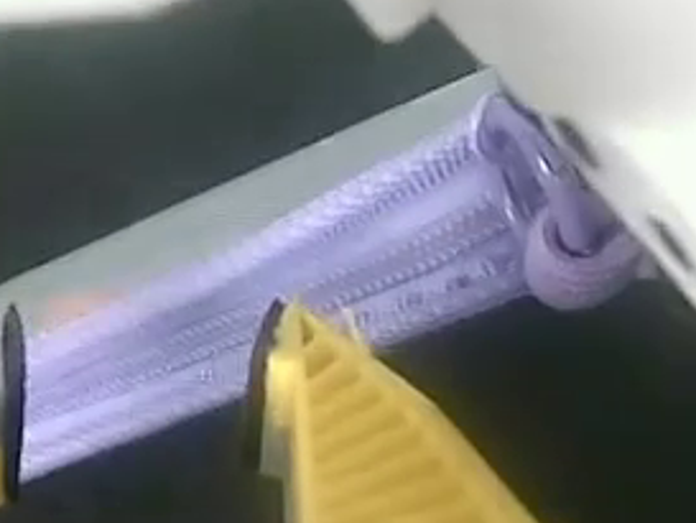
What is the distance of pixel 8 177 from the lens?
0.367 meters

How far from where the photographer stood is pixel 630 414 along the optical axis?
25.0 cm

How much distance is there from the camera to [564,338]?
26.2 centimetres

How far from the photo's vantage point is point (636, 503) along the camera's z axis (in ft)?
0.794

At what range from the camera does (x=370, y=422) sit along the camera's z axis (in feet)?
0.359

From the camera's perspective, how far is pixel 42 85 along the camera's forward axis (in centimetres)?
37.8

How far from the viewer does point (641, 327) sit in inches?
10.04

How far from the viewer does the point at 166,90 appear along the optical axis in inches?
13.74

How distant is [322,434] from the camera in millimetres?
108
